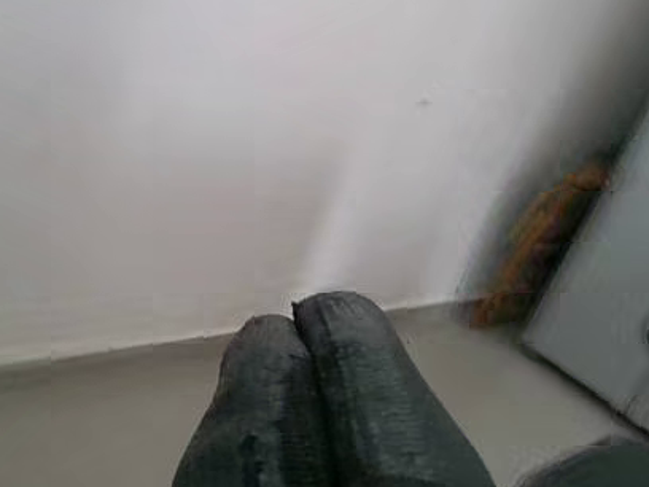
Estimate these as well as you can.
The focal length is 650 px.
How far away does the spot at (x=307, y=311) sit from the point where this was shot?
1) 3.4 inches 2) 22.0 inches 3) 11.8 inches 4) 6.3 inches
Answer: 1
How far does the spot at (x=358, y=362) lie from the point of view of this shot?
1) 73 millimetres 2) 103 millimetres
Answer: 1
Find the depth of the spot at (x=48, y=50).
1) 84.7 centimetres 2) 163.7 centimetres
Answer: 1
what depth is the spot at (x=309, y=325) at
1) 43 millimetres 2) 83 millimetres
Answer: 2
